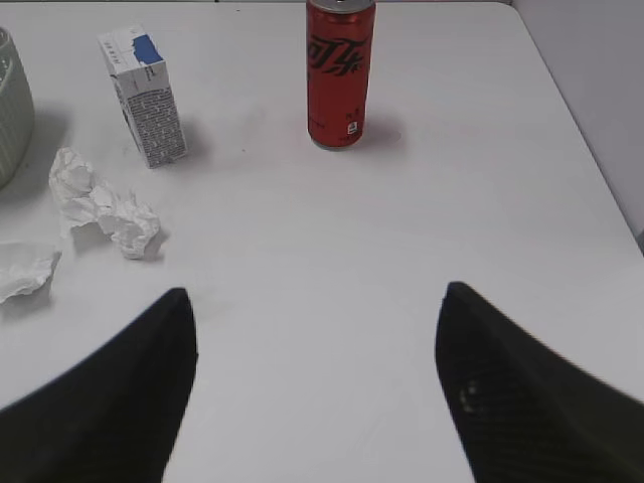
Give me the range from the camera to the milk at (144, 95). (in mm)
Somewhere near 404 mm.
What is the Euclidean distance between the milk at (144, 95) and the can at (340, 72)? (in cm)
16.1 cm
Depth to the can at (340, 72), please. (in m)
The can at (340, 72) sits about 0.410 m away.
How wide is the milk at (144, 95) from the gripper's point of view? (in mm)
Approximately 45 mm.
